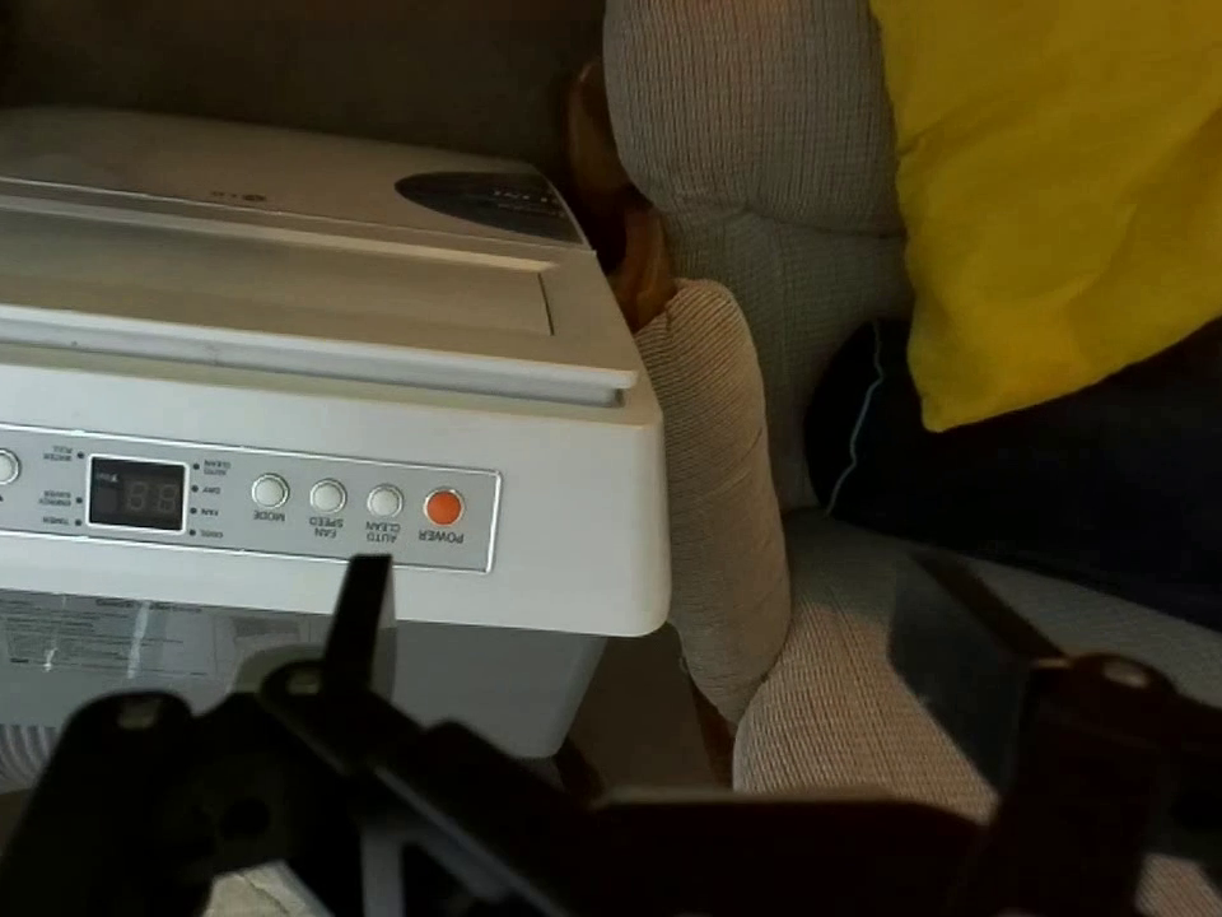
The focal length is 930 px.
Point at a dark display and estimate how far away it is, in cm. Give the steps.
Position in the image: (136, 493)
Opposite edges: (89, 490), (183, 498)
Size in the image = √((183 − 89)² + (498 − 490)²) = 94 px
Actual size ≈ 4.0 cm
Depth = focal length × actual size / size in the image = 930 × 4.0 / 94 = 39.6 cm
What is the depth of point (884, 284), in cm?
79.1
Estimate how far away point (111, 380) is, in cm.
40.0
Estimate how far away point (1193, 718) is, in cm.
11.2
